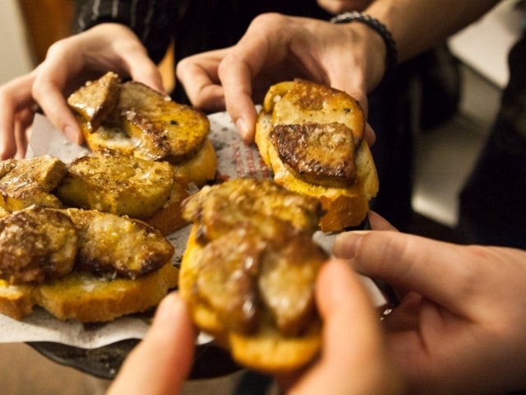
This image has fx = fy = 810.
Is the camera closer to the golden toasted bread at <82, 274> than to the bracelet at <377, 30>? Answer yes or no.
yes
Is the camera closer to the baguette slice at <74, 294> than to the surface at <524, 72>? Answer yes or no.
yes
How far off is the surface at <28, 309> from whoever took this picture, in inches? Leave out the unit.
14.8
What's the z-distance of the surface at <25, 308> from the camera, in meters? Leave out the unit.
0.376
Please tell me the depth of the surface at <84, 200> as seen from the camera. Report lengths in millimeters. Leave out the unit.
418
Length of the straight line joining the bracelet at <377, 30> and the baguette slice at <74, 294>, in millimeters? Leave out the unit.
288
